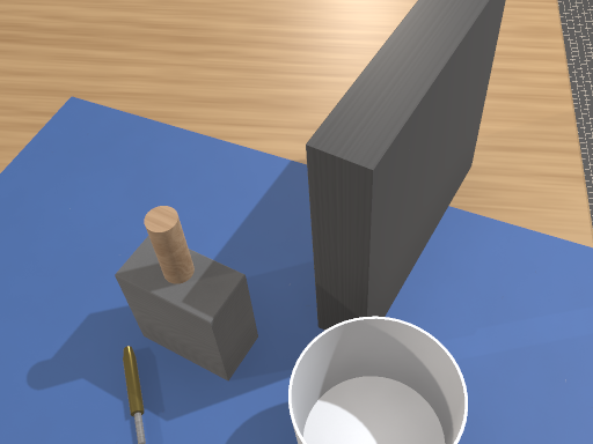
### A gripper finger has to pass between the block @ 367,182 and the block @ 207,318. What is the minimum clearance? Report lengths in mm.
36 mm

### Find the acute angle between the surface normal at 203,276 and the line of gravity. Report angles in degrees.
0 degrees

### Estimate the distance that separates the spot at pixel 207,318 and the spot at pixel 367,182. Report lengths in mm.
112 mm

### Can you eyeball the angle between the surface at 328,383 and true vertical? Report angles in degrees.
4 degrees

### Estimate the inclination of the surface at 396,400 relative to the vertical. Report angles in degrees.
90 degrees

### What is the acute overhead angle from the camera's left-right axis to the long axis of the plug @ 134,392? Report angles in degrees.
74 degrees

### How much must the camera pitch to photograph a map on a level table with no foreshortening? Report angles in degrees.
38 degrees

